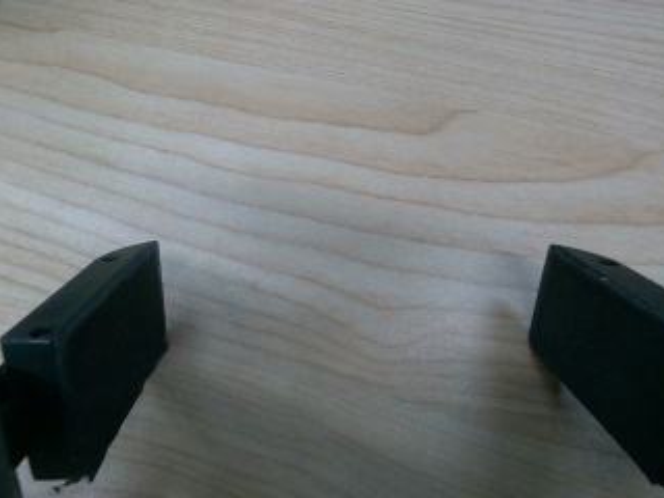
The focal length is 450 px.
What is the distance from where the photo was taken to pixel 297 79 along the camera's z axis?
138 mm

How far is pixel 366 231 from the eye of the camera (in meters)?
0.11

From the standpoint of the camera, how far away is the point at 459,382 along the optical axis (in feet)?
0.32

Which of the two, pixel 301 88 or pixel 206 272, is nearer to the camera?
pixel 206 272

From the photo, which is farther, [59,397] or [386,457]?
[386,457]

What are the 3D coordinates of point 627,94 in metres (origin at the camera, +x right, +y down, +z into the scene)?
(0.088, -0.046, 0.140)

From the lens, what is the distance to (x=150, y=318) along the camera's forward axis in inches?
3.19

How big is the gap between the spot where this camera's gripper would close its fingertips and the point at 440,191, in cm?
3.7

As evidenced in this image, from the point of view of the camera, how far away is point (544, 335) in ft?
0.30

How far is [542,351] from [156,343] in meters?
0.08

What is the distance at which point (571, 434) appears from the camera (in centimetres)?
9.4

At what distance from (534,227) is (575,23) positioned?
0.281ft

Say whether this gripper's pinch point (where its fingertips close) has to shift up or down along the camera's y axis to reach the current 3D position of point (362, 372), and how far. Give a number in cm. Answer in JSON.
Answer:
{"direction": "down", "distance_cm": 1.8}

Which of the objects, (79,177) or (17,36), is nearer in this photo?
(79,177)

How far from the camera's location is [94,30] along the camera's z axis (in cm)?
14.5

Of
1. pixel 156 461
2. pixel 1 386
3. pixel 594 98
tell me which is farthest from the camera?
pixel 594 98

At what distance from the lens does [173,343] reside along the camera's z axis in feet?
0.32

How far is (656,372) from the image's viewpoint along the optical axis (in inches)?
2.60

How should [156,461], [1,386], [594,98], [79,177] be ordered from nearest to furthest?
1. [1,386]
2. [156,461]
3. [79,177]
4. [594,98]

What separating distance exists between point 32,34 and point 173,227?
3.72 inches

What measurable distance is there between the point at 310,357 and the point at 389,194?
48 mm

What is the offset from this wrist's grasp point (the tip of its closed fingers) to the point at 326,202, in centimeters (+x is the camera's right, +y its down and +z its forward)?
(-0.3, -2.1, 0.5)

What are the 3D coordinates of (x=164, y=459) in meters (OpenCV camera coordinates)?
(-0.033, 0.042, 0.087)

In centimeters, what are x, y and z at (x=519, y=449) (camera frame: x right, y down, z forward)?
(3.7, 4.0, 9.2)

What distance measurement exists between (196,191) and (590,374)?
3.74 inches

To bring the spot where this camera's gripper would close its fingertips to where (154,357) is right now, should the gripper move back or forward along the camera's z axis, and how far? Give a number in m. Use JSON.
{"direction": "back", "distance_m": 0.022}

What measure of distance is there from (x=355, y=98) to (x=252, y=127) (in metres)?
0.03
